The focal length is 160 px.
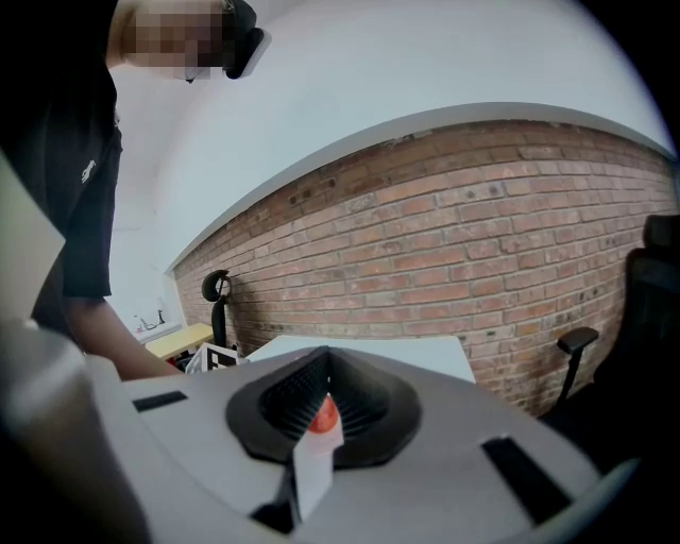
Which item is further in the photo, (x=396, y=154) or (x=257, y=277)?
(x=257, y=277)

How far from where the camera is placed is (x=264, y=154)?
49.5 centimetres

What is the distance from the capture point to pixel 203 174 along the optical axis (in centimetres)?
69.2

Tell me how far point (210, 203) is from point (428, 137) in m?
1.029

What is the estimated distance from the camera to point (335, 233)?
1.941 ft

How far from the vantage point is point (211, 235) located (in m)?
0.955

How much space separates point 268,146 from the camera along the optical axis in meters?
0.483

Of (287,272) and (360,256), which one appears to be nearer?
(360,256)

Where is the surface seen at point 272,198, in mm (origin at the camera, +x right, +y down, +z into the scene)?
(-319, -344, 686)

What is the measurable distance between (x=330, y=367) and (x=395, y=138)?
61.4 cm

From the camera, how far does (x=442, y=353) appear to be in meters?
0.401

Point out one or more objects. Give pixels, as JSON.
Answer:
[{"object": "apple", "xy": [325, 417]}]

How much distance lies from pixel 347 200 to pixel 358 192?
0.047 metres

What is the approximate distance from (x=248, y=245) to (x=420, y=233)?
0.822 m

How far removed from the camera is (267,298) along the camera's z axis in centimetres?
78.7

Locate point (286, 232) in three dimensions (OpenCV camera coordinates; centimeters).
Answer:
(-23.9, -17.2, 67.9)

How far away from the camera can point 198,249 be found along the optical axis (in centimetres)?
108.1
